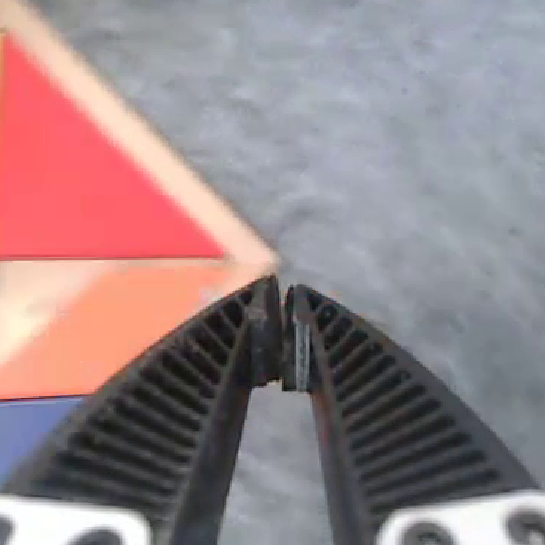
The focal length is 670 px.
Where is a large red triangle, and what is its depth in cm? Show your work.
Pixel: (69, 198)
Opposite edges: (1, 258), (114, 145)
Span in the image = √((114 - 1)² + (258 - 145)²) = 160 px
Real span ≈ 4.5 cm
Distance from the camera = focal length · real span / span in the image = 670 · 4.5 / 160 = 18.8 cm
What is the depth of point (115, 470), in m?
0.08
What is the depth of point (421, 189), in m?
0.24
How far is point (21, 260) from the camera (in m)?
0.19
